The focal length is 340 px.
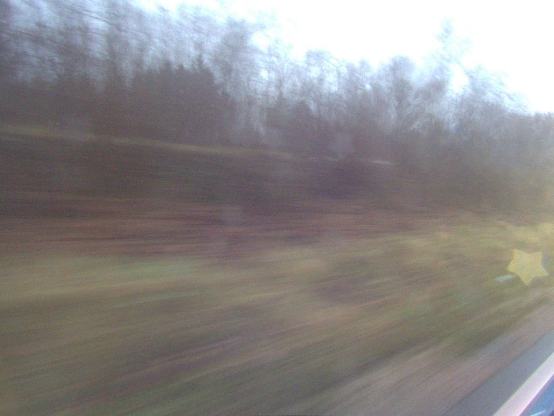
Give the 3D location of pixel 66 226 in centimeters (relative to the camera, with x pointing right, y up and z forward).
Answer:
(-276, -24, 467)

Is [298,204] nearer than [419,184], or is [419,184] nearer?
[298,204]

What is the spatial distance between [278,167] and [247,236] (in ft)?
7.96

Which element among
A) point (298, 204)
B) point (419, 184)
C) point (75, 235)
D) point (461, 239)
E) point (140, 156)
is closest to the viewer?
point (75, 235)

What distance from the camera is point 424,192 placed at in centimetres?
1290

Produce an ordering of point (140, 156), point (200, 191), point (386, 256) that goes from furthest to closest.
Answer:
1. point (386, 256)
2. point (200, 191)
3. point (140, 156)

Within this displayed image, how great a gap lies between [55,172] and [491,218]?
14768 mm

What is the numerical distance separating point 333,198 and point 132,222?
475cm

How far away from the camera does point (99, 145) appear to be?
5293 millimetres

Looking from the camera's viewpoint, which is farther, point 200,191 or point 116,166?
point 200,191

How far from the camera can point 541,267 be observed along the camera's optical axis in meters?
8.35

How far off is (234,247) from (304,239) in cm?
163

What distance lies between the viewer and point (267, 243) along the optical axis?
5.87 m

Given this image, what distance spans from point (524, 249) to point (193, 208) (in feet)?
36.3

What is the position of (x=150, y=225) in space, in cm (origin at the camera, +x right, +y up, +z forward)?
(-191, -25, 531)

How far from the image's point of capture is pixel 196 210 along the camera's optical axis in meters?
6.10

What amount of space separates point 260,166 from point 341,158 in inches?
83.7

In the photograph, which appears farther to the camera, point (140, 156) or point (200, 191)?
point (200, 191)

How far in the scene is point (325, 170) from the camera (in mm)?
9512

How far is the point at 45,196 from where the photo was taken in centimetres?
474

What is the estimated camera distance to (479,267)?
8.23m

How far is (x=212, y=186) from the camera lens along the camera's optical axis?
21.8 feet

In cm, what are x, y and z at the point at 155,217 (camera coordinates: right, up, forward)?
(-190, -15, 553)
